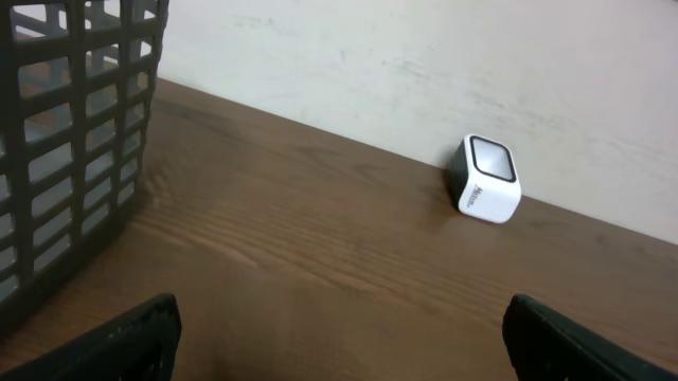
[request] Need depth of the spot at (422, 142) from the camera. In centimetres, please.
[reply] That's 60.8cm.
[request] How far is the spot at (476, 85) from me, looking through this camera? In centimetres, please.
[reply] It's roughly 55.1cm from the lens.
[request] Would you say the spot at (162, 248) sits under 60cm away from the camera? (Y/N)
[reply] Y
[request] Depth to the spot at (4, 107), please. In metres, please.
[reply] Approximately 0.133m.
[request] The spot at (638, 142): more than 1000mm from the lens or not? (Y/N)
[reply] N
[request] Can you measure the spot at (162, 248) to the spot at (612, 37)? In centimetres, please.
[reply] My estimate is 65.4cm.
